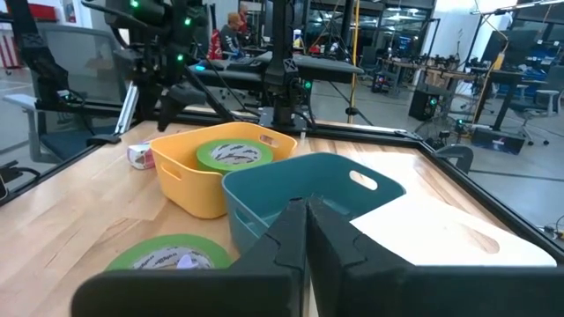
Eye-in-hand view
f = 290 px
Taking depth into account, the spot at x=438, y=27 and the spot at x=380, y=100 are 145 centimetres apart.
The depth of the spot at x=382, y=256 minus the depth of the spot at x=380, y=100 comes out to -526 centimetres.
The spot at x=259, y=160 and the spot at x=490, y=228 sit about 29 centimetres from each other.
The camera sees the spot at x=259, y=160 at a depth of 43 centimetres.
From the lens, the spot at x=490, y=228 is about 29 centimetres away.
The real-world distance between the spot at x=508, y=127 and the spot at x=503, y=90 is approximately 61 centimetres.
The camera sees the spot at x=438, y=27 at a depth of 452 centimetres.
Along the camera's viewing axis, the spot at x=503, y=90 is 368 centimetres out.
